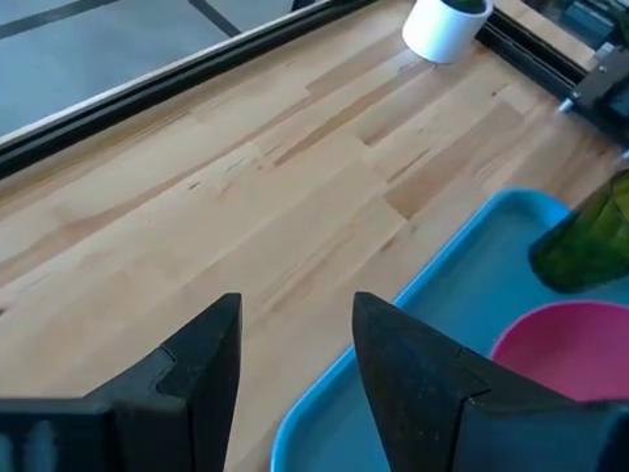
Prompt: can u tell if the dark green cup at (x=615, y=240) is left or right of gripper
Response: Right

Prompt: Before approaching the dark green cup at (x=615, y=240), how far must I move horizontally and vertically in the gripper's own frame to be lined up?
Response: 29.7 cm to the right; 7.1 cm down

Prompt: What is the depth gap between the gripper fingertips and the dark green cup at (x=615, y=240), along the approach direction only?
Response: 25.1 cm

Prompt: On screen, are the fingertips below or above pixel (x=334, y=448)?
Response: Above

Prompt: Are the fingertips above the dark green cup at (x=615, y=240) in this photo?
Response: No

